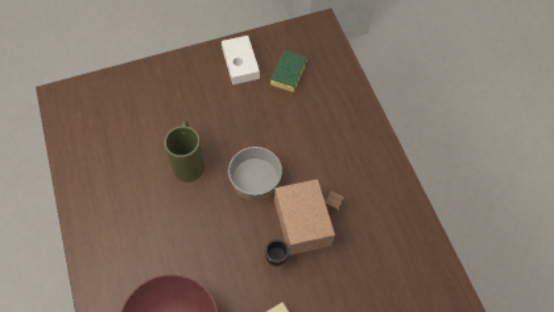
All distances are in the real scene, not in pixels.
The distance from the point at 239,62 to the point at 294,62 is 0.128 m.
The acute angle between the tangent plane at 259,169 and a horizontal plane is 0°.
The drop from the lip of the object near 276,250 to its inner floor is 0.033 m.
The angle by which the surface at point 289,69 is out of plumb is 90°.
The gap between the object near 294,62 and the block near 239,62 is 0.029 m.
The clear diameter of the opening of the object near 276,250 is 0.038 m.
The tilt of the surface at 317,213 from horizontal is 0°.
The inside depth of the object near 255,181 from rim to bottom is 0.038 m.
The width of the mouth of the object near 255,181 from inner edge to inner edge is 0.103 m.
